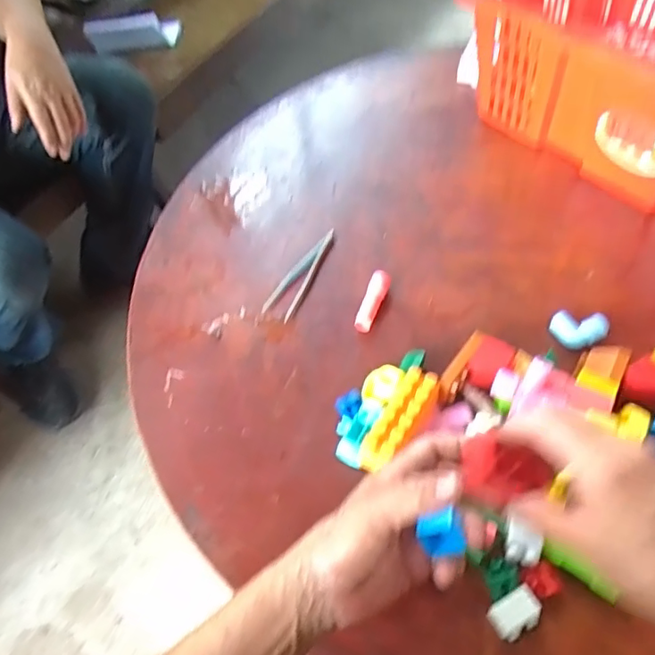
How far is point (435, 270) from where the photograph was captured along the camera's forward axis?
0.567 meters

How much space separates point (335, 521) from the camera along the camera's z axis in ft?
1.023

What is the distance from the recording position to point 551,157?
0.656 meters

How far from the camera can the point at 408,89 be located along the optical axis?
2.546 ft

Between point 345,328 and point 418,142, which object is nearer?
point 345,328

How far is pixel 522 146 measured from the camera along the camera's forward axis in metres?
0.678

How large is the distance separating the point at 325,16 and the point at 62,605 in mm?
1781

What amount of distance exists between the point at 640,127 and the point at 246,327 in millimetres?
438

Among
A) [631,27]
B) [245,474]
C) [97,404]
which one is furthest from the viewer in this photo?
[97,404]

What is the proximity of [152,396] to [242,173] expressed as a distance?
1.055 feet

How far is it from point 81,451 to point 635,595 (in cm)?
106.2

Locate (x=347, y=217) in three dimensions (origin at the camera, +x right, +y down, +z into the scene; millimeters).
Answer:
(23, -126, 627)

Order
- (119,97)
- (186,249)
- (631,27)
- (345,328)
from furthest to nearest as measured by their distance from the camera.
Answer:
(119,97), (631,27), (186,249), (345,328)

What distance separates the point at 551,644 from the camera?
37.5 centimetres

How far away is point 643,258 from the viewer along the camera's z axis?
574 mm

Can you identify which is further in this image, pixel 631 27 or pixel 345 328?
pixel 631 27

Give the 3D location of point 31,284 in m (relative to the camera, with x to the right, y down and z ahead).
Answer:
(-0.442, -0.065, 0.822)

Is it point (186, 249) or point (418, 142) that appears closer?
point (186, 249)

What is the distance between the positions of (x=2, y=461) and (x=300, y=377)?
89.9 centimetres

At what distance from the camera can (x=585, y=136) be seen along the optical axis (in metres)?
0.609

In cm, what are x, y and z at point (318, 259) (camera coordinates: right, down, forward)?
(-1.0, -7.3, 59.1)

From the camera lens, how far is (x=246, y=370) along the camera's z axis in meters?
0.525

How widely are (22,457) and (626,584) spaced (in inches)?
45.53
